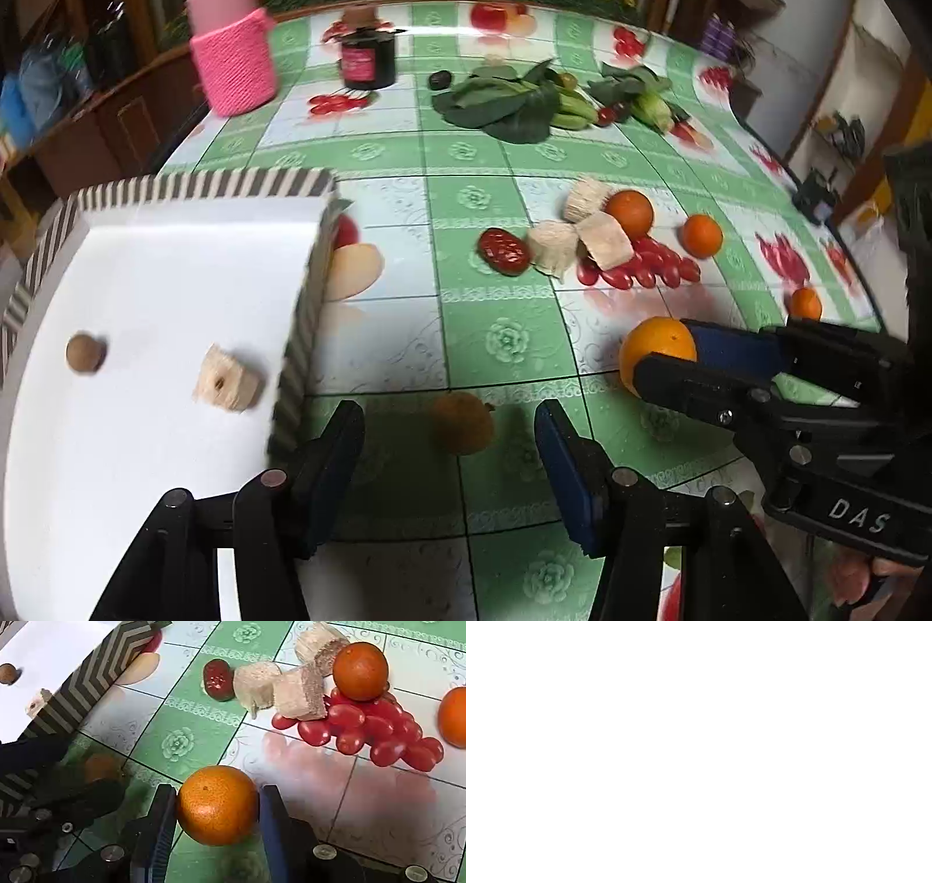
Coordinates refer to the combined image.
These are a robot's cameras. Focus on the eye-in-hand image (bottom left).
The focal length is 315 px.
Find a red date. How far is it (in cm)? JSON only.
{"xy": [218, 679], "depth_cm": 18.4}
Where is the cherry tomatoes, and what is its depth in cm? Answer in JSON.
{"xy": [375, 730], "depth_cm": 15.1}
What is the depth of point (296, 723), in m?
0.169
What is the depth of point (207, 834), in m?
0.112
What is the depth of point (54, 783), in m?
0.195
